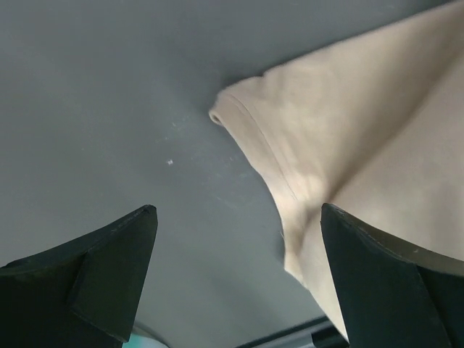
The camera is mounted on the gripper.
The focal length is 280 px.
Operator: Is 82mm more than the distance from the fingertips to the tan t-shirt at (362, 109)?
[A] Yes
[B] No
Robot: B
